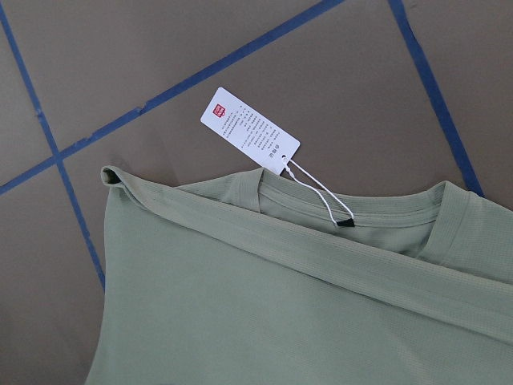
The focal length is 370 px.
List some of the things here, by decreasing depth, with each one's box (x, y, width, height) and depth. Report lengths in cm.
- green shirt: [86, 166, 427, 219], 36.9 cm
- white paper tag: [200, 87, 100, 88], 36.2 cm

